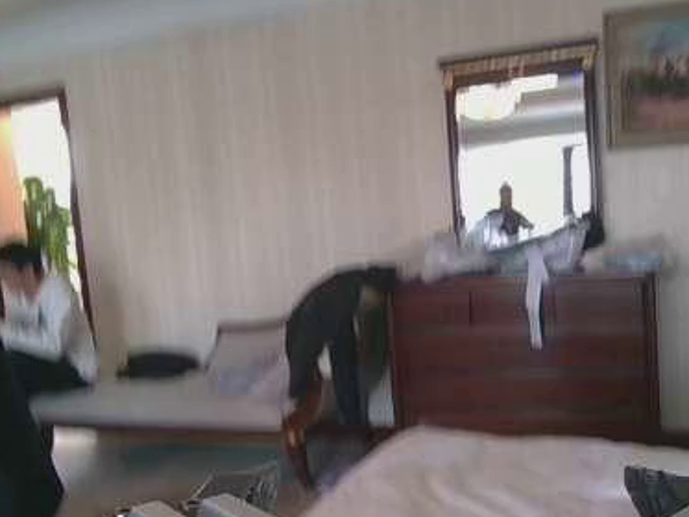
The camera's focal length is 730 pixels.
From the lens, pixel (604, 159) is about three hundred twenty-five centimetres away.
Given pixel (558, 383) and pixel (455, 71), the farther one from the lens is pixel (455, 71).
The depth of pixel (19, 231) is four hundred eighty-one centimetres.
The vector from pixel (510, 421) to pixel (604, 159) has a length of one hundred twenty-seven centimetres.
Pixel (388, 122) and pixel (510, 421) differ in depth, and the closer of them is pixel (510, 421).
Pixel (180, 412) is at a depth of three hundred forty-one centimetres.
Going straight from pixel (19, 231) to pixel (388, 122) covers two hundred fifty-nine centimetres.
